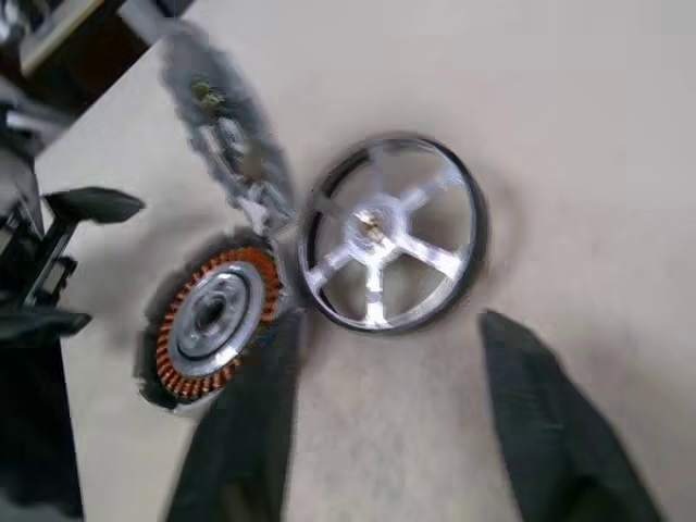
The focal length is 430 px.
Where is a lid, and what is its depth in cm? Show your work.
Location: (219, 109)
Edge pixels: (175, 25), (278, 231)
Size in pixels = sqrt((278 - 175)^2 + (231 - 25)^2) = 230 px
Physical size ≈ 8.6 cm
Depth = focal length * physical size / size in pixels = 430 * 8.6 / 230 = 16.1 cm
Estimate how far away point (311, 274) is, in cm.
18.5
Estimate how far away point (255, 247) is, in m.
0.20
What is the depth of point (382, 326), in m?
0.16
